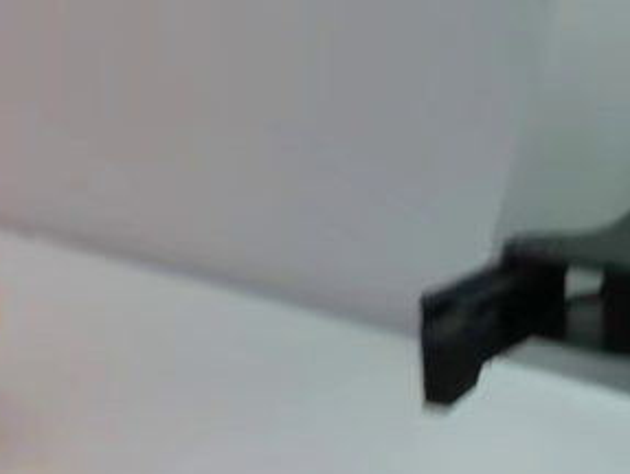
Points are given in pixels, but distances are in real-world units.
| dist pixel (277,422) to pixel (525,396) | 16.3 cm. |
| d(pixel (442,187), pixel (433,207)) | 1.3 cm. |
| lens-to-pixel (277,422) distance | 59.3 cm. |
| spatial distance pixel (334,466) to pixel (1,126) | 35.4 cm. |
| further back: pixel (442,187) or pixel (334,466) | Pixel (442,187). |
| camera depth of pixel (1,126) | 80.8 cm. |
